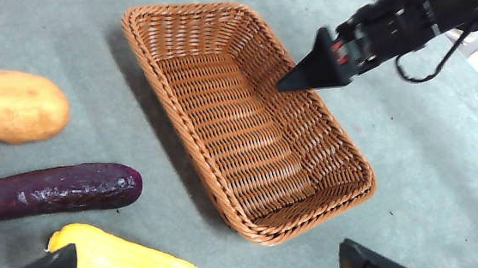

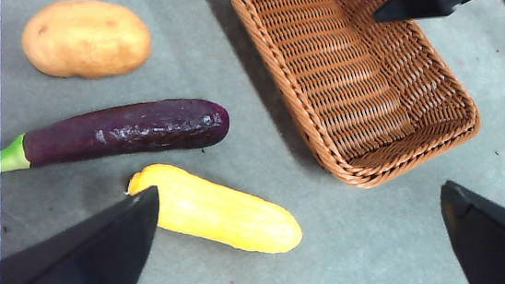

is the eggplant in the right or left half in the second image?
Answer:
left
